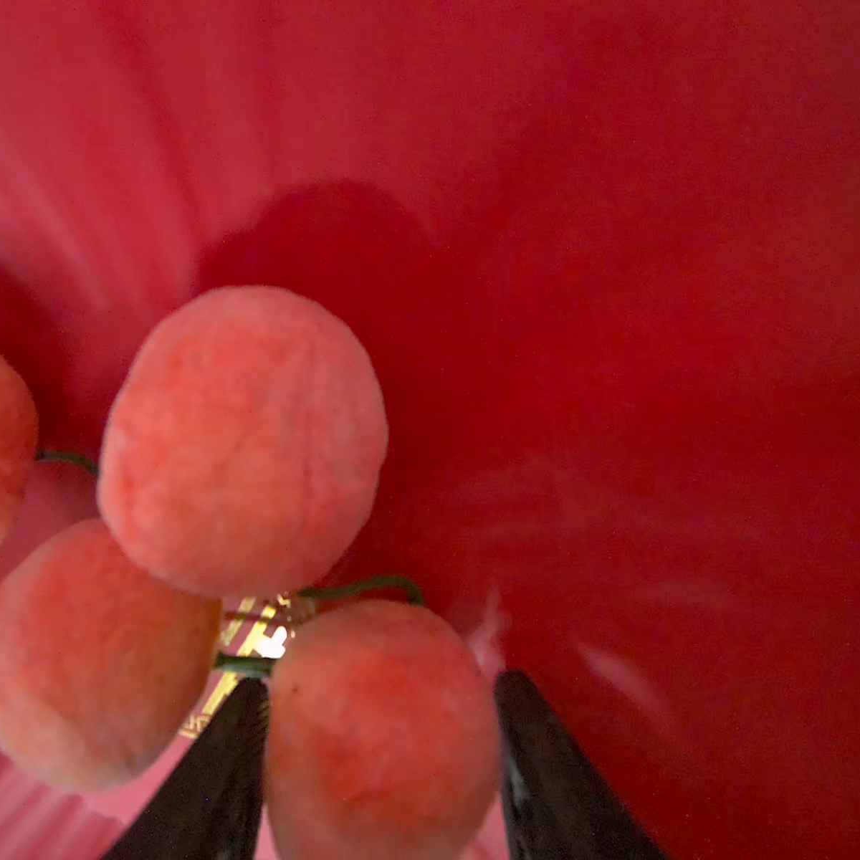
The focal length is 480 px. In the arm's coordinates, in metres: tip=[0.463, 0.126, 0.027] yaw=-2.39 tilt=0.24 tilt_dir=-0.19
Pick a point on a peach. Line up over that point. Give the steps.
Peach: pixel (377, 744)
Spot straight below the gripper: (384, 703)
Offset right in the picture ≈ 0.002 m
Offset up in the picture ≈ 0.009 m, ignoring height (the point only appears below the landing spot because of the viewpoint)
Picture right, in the arm's axes = (cos(yaw), sin(yaw)) = (cos(-2.39), sin(-2.39)) = (-0.731, -0.683)
Picture up, in the arm's axes = (-sin(yaw), cos(yaw)) = (0.683, -0.731)
Move = offset right * picture right + offset up * picture up = 0.002 * (-0.731, -0.683) + 0.009 * (0.683, -0.731) = (0.005, -0.008) m
Target = tip + move = (0.463, 0.126) + (0.005, -0.008) = (0.468, 0.118) m
Length of the move = sqrt(0.005^2 + (-0.008)^2) = 0.009 m
Already lined up (within 0.02 m)? 0.009 < 0.02, so yes
